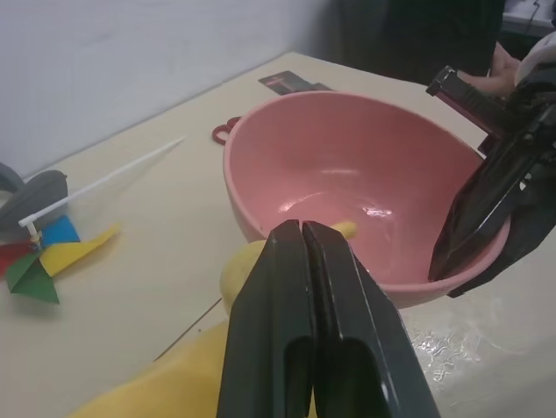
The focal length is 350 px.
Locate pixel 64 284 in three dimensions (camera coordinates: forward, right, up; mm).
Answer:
(382, -241, -86)

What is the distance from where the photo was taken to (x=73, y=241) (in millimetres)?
422

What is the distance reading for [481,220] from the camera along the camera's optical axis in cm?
14.9

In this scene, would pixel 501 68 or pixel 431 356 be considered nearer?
pixel 431 356

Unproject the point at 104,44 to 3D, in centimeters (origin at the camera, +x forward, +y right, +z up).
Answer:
(56.6, -28.8, 27.4)

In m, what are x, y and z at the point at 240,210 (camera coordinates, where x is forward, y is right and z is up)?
(0.158, -0.017, -0.001)

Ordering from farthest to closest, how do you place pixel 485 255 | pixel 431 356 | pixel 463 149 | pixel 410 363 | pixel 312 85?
pixel 312 85 > pixel 431 356 > pixel 463 149 > pixel 485 255 > pixel 410 363

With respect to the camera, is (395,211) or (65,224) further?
(65,224)

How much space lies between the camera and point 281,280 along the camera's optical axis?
0.065 m

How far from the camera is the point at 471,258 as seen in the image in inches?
5.91

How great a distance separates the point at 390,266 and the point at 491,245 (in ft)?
0.224

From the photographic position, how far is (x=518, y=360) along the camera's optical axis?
12.77 inches

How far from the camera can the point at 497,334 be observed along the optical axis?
1.126ft

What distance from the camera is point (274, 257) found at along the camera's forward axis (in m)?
0.071

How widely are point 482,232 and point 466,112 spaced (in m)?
0.081

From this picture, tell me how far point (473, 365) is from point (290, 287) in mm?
343

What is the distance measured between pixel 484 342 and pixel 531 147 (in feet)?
0.856

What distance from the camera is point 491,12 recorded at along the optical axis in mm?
882

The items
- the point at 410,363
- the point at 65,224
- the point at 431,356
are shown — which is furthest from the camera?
the point at 65,224

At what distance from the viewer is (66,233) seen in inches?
16.97

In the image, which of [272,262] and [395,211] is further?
[395,211]

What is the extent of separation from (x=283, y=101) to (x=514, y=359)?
0.324 meters

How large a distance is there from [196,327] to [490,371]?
0.285m
